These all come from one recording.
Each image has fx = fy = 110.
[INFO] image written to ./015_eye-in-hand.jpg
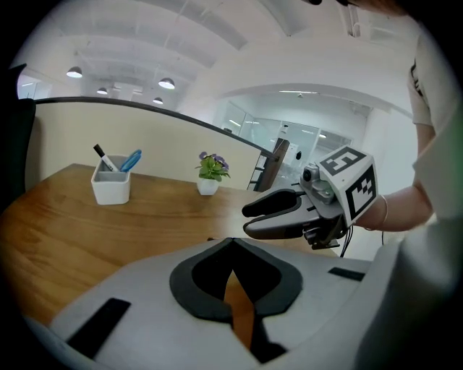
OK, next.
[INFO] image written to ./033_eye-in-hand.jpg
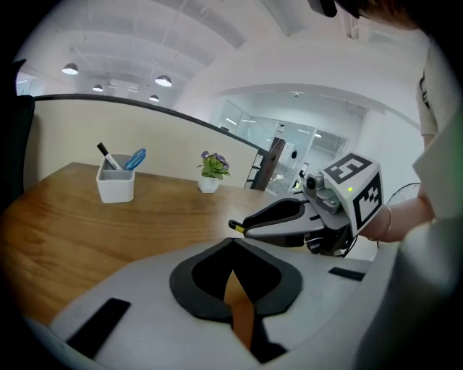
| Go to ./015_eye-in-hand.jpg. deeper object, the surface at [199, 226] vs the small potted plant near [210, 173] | small potted plant near [210, 173] |
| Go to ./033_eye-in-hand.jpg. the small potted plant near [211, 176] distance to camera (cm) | 37 |
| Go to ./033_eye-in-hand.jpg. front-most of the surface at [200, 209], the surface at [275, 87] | surface at [200, 209] |
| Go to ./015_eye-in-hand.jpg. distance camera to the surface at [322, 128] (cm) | 223 |
